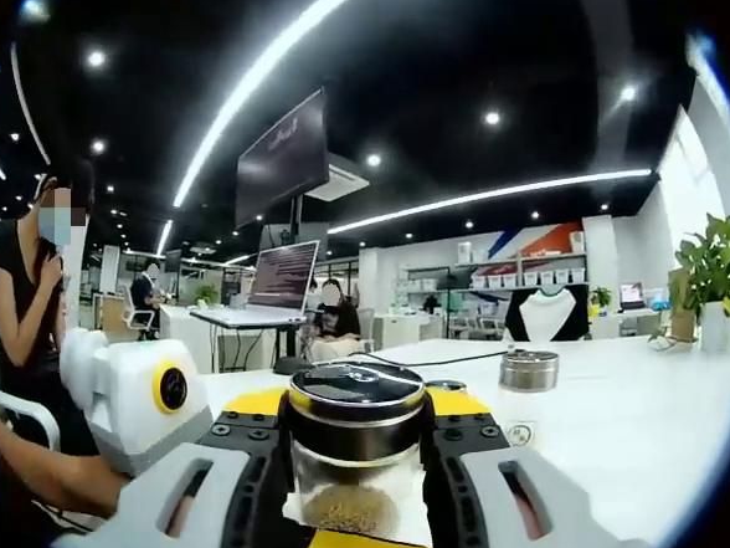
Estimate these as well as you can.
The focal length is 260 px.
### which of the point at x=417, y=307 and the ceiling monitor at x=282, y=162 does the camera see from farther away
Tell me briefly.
It's the point at x=417, y=307.

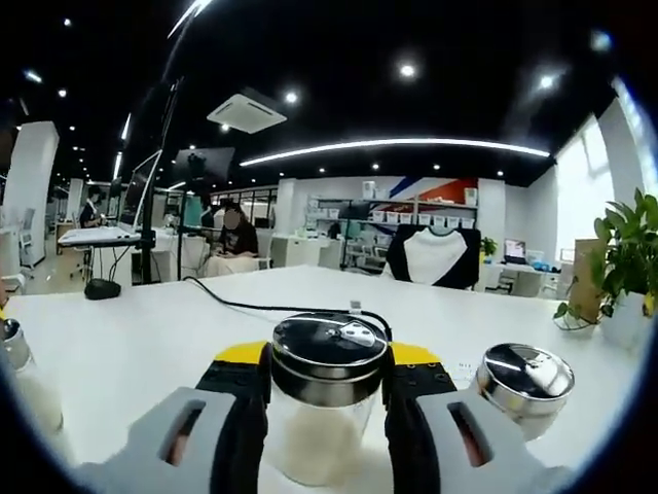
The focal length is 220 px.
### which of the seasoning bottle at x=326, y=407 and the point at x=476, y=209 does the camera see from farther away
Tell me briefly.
It's the point at x=476, y=209.

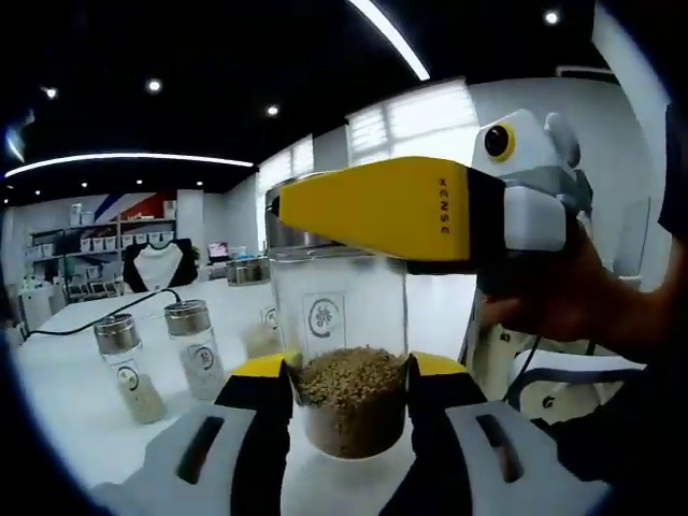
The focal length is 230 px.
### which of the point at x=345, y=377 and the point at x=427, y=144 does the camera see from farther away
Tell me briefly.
It's the point at x=427, y=144.

